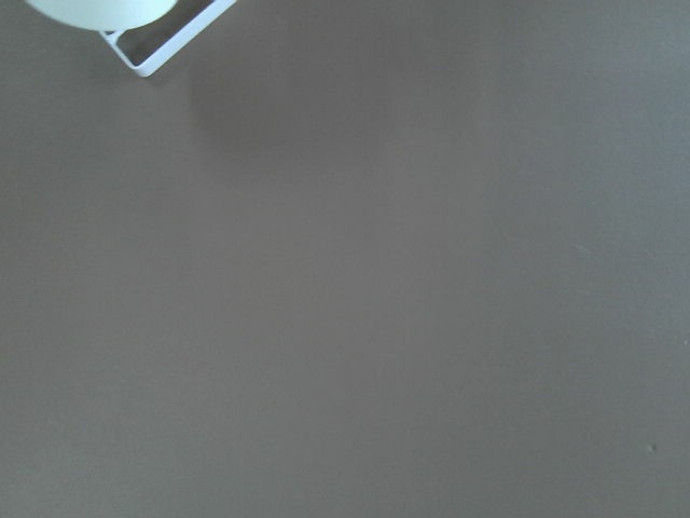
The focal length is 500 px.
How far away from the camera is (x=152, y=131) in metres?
0.310

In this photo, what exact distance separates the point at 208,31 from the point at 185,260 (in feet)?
0.466

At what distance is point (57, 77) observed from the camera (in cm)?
30.8

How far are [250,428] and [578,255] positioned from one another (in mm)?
234

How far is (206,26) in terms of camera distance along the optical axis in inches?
12.17

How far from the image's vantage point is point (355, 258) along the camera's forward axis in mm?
314

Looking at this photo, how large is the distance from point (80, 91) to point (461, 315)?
0.902 ft

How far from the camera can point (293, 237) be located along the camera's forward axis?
1.027ft

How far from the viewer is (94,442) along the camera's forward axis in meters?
0.312

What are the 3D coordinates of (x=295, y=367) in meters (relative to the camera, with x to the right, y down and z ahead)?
(-0.031, 0.066, 0.315)

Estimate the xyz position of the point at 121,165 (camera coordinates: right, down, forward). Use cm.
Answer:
(-13.9, -6.0, 31.0)

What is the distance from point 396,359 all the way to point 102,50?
26.5cm

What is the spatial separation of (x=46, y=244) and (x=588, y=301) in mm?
341

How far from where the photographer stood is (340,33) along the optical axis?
31.2 centimetres

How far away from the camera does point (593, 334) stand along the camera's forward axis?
0.318 m

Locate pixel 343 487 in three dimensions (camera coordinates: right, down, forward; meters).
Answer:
(-0.001, 0.142, 0.316)

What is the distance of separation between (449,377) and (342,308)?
3.16 inches

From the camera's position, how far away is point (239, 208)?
0.312m
